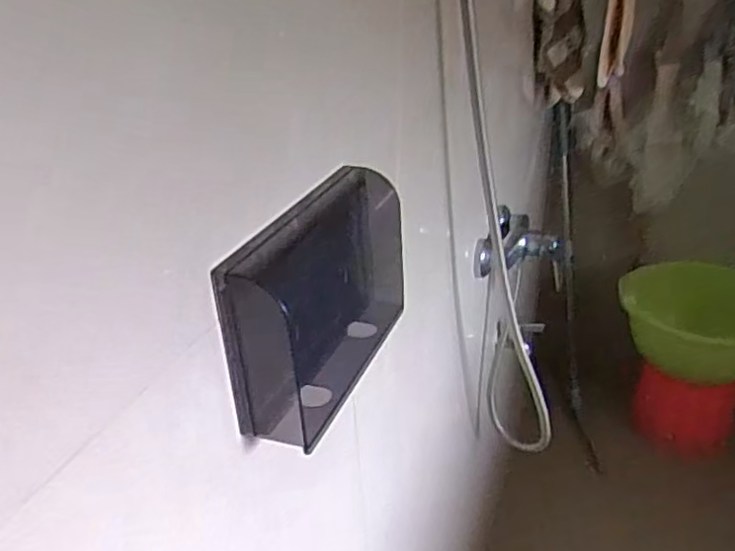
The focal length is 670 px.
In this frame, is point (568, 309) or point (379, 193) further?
point (568, 309)

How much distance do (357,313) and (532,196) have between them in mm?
1369

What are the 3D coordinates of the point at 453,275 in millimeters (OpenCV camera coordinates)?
(122, 1, 942)

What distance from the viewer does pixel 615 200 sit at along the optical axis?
1.778 metres

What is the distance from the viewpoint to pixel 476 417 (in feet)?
3.972

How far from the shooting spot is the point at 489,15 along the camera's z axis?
1.335 m

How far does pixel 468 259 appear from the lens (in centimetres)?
102.5

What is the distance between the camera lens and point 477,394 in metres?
1.190

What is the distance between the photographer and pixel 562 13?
126.5 centimetres

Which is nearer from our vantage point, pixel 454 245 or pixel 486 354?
pixel 454 245

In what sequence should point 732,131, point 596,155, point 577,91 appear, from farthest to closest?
1. point 596,155
2. point 732,131
3. point 577,91

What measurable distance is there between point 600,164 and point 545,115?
8.45 inches

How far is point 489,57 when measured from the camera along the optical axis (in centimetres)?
140.4

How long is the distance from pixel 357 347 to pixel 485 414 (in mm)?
755

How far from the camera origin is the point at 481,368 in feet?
3.903

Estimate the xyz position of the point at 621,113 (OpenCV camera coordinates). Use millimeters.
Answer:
(648, -414, 1695)

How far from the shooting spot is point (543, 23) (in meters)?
1.295

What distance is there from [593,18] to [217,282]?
3.650ft

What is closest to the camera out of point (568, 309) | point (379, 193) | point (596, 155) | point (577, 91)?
point (379, 193)

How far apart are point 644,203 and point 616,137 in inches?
7.32

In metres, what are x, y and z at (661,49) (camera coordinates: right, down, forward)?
(0.712, -0.547, 1.612)

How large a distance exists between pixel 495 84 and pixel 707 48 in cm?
54.5

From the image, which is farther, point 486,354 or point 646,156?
point 646,156
